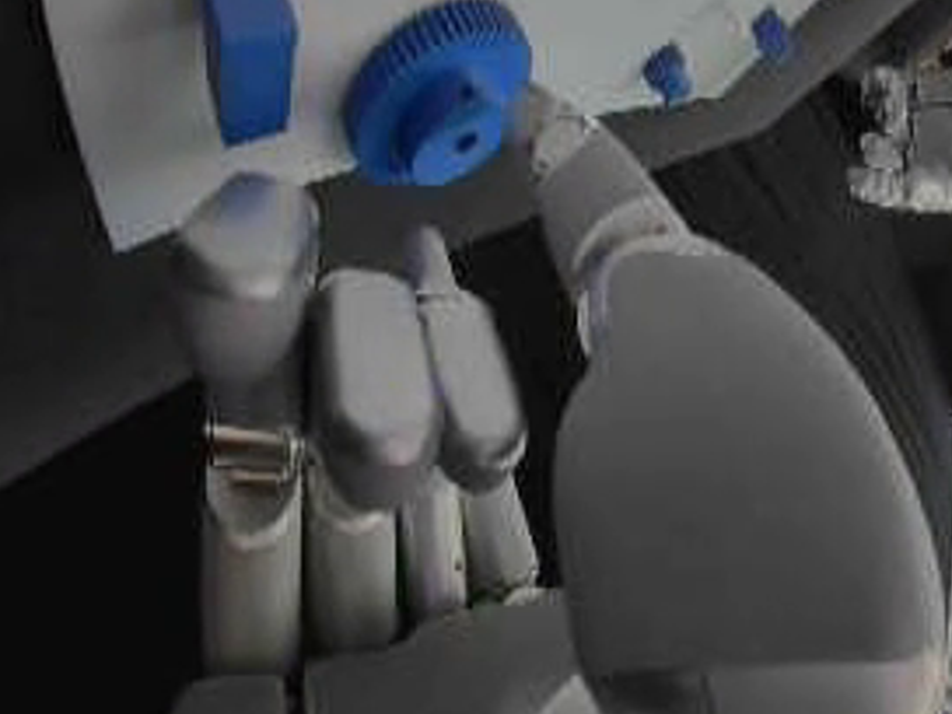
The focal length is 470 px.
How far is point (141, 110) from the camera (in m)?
0.08
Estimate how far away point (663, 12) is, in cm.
18.9
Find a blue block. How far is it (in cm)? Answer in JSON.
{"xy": [243, 29], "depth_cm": 5.8}
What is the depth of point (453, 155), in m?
0.15
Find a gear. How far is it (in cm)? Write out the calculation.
Location: (442, 85)
Edges: (351, 154), (526, 37)
Apparent size = √((526 - 351)² + (154 - 37)²) = 211 px
Actual size ≈ 6.0 cm
Depth = focal length × actual size / apparent size = 470 × 6.0 / 211 = 13.4 cm
